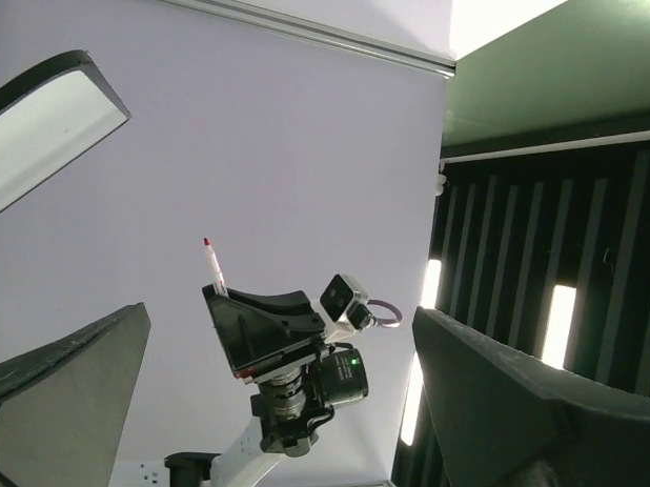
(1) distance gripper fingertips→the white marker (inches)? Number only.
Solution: 10
